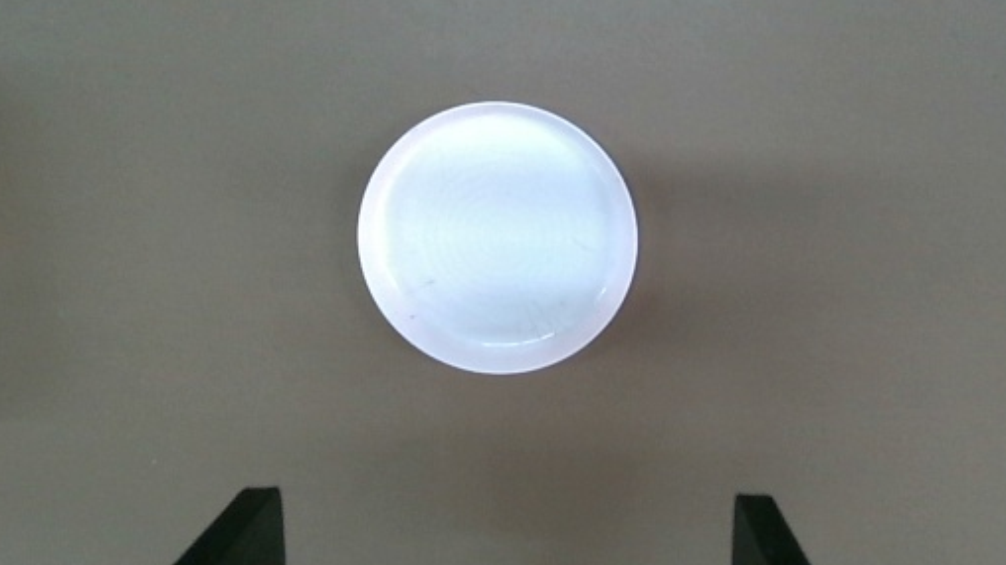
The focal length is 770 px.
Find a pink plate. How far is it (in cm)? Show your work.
Position in the image: (498, 236)
Edge pixels: (399, 139), (596, 336)
Span in pixels = √((596 − 399)² + (336 − 139)²) = 279 px
True span ≈ 18.5 cm
Depth = focal length × true span ÷ span in pixels = 770 × 18.5 ÷ 279 = 51.1 cm
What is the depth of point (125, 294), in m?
0.532
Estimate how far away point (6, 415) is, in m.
0.553
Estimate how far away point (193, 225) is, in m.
0.521
